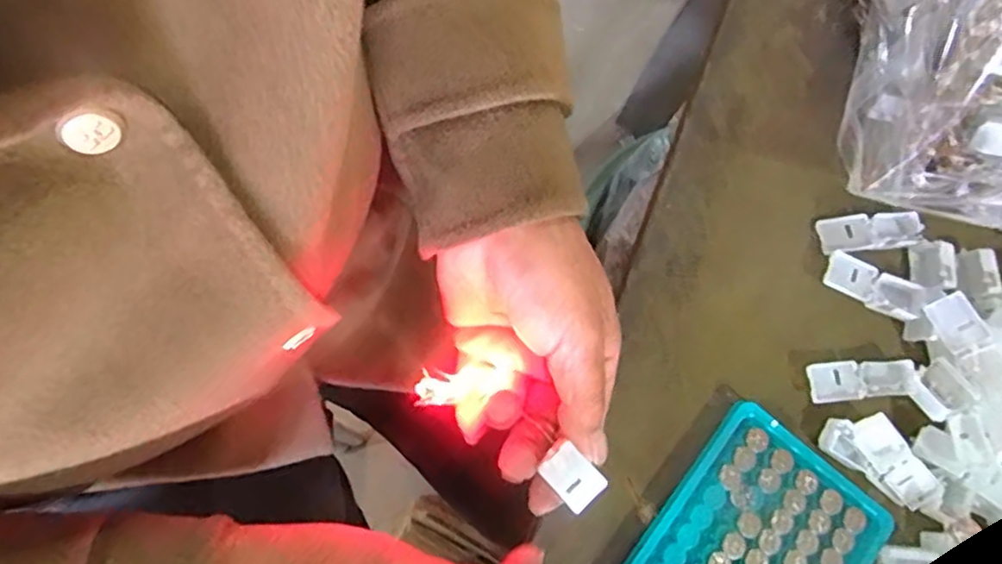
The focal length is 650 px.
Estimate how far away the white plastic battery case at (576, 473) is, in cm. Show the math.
Edge pixels: (549, 450), (596, 498)
Actual span ≈ 2.9 cm
Apparent span = sqrt((596 - 549)^2 + (498 - 450)^2) = 67 px
Distance from the camera = focal length * actual span / apparent span = 650 * 2.9 / 67 = 28.1 cm
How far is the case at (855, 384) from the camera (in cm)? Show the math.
Edge pixels: (809, 384), (916, 373)
Actual span ≈ 5.6 cm
Apparent span = sqrt((916 - 809)^2 + (384 - 373)^2) = 108 px
Distance from the camera = focal length * actual span / apparent span = 650 * 5.6 / 108 = 33.7 cm
